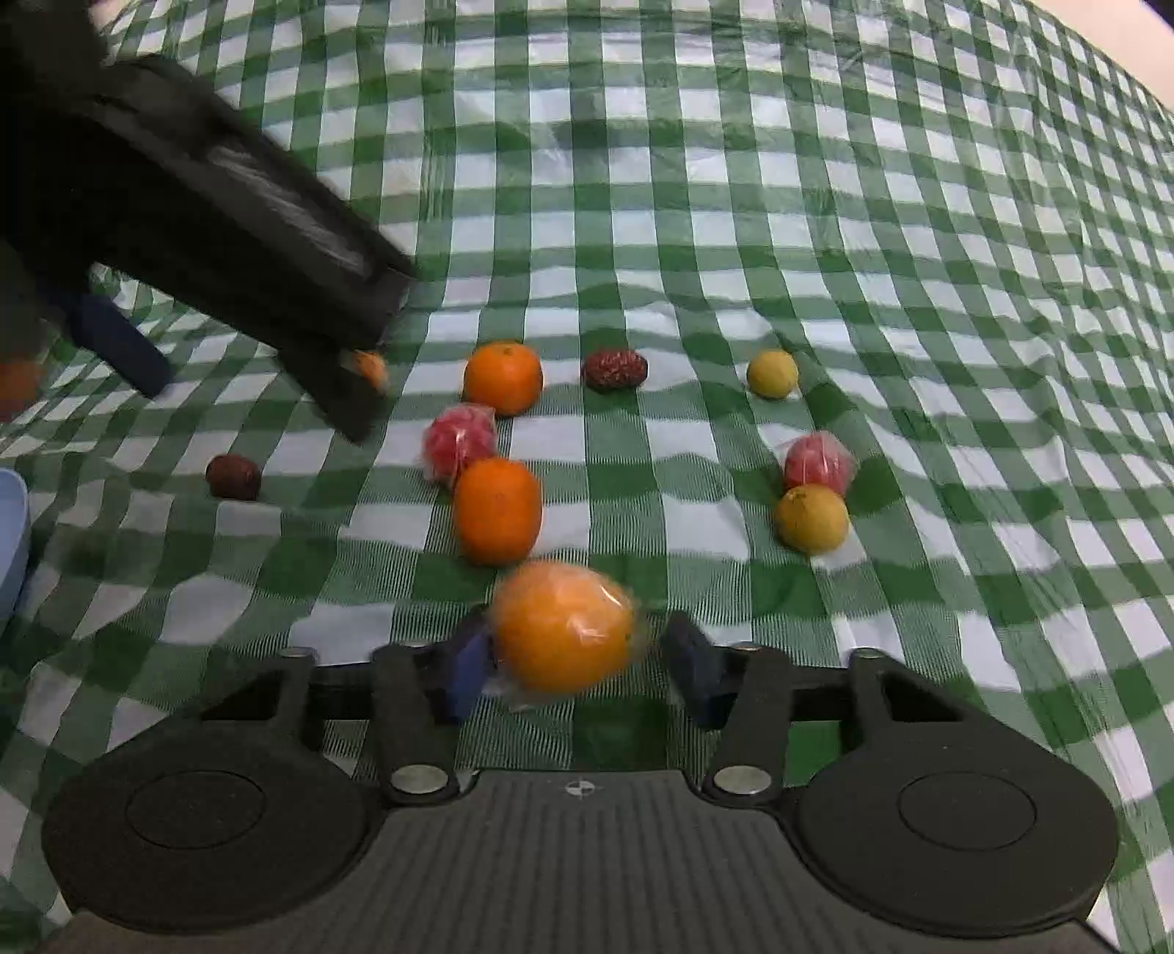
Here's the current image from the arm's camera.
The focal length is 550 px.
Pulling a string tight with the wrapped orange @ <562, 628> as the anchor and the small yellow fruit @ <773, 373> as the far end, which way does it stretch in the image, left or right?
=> right
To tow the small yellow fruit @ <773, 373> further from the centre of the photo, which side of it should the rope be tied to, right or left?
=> right
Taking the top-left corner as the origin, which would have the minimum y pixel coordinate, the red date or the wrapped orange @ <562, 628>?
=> the red date
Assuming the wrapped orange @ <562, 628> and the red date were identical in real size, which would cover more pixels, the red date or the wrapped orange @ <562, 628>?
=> the wrapped orange
